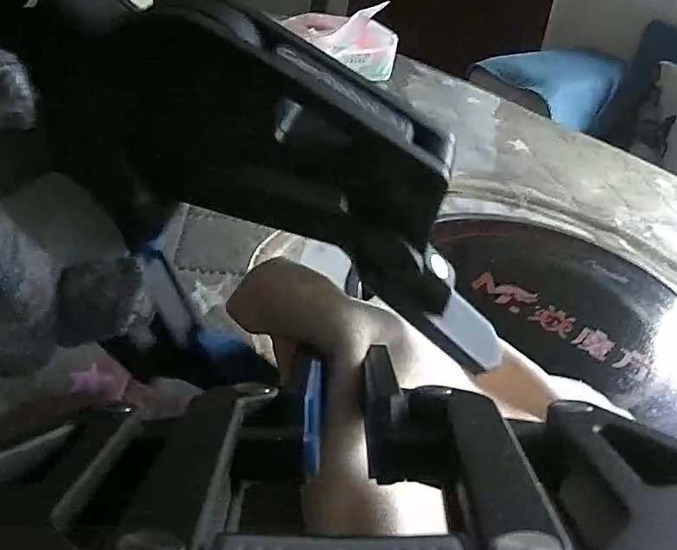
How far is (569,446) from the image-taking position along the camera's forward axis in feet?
0.26

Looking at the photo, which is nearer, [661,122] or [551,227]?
[551,227]

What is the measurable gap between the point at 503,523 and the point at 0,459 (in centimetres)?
6.1

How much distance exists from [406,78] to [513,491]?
0.66m

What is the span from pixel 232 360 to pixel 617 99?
1.75m

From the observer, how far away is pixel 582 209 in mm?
475

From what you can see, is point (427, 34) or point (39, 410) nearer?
point (39, 410)

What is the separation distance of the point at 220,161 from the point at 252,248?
0.20m

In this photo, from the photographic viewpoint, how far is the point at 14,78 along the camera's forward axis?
0.11 m

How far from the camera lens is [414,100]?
2.029 ft

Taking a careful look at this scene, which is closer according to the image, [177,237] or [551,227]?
[177,237]

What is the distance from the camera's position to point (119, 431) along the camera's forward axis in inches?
3.26

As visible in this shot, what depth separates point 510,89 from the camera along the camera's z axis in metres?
1.31

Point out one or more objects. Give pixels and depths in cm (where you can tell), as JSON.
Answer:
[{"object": "pink tissue box", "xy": [350, 48]}, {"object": "round tabletop", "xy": [624, 161], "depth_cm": 59.0}]

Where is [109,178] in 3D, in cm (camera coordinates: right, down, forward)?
(-5.5, -2.2, 14.6)

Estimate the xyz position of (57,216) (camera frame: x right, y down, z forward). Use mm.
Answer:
(-64, -12, 136)

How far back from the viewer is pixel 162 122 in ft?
0.46

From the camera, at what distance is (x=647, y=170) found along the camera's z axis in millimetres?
586
